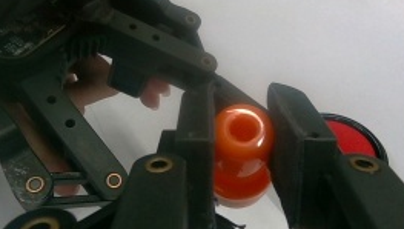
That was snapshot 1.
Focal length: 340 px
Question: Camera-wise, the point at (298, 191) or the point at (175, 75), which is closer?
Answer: the point at (298, 191)

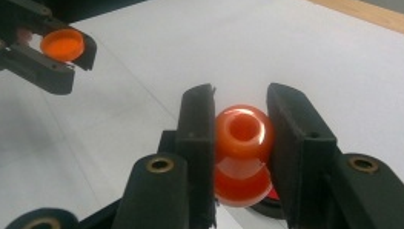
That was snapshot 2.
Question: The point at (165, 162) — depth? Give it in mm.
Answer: 72 millimetres

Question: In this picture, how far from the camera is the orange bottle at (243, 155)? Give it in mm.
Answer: 92 millimetres

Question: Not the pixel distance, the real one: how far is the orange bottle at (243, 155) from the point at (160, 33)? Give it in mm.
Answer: 385 millimetres

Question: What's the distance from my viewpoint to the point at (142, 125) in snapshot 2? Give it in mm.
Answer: 312 millimetres

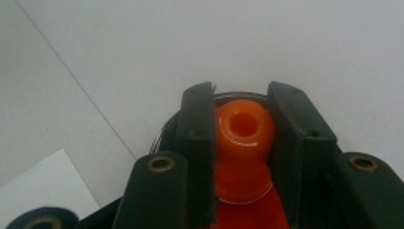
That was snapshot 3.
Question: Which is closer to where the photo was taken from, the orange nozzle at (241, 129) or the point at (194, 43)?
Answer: the orange nozzle at (241, 129)

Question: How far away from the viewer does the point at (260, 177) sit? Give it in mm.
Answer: 96 millimetres

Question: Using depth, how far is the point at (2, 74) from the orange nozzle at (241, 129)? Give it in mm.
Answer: 136 millimetres

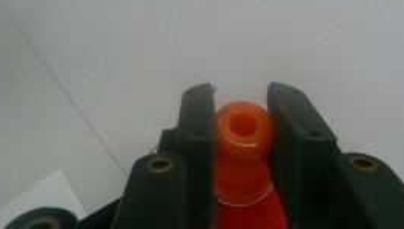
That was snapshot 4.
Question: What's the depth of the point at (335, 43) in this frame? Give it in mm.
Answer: 191 millimetres

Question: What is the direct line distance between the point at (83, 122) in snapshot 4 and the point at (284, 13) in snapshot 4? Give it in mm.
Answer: 138 millimetres

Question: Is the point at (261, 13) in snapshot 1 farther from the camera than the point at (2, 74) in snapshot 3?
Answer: yes

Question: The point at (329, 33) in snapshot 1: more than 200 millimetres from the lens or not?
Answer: yes

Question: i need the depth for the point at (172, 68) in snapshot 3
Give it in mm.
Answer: 167 millimetres

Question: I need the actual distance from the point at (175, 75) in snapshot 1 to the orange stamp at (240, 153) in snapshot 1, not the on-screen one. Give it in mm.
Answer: 57 millimetres

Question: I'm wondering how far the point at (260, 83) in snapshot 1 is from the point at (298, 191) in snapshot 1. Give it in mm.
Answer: 216 millimetres

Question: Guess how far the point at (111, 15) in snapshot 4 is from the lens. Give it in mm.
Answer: 216 millimetres

